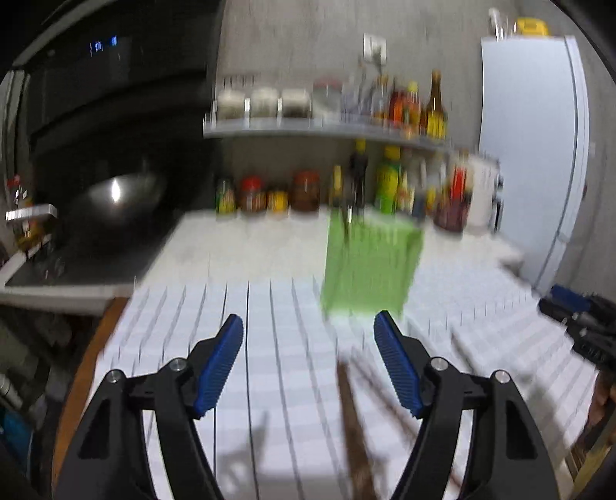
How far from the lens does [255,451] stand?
0.173 m

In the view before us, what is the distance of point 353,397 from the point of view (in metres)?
0.237

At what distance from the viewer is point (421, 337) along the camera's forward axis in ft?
1.030

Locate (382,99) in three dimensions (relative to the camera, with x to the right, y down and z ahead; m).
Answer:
(0.235, -0.501, 0.595)

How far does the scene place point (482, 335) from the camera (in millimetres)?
307

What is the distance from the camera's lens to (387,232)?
369mm

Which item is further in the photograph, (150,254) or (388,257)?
(150,254)

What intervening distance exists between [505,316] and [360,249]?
35.4 centimetres

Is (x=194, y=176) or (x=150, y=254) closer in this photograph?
(x=150, y=254)

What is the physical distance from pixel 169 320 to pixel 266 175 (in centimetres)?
55.2

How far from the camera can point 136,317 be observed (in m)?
0.311

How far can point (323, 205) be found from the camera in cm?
81.1

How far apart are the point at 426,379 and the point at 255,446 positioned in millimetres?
204

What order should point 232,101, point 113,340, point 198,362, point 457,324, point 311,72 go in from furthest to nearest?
1. point 311,72
2. point 232,101
3. point 457,324
4. point 113,340
5. point 198,362

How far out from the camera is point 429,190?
2.415ft

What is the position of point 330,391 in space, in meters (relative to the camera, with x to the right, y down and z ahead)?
(0.027, 0.153, 0.244)

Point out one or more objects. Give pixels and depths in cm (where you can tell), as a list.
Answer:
- fridge (539,154)
- wok (119,192): 56.1 cm
- checked mat (270,346): 29.5 cm
- shelf (308,127): 55.4 cm

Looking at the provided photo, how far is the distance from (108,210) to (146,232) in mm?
154
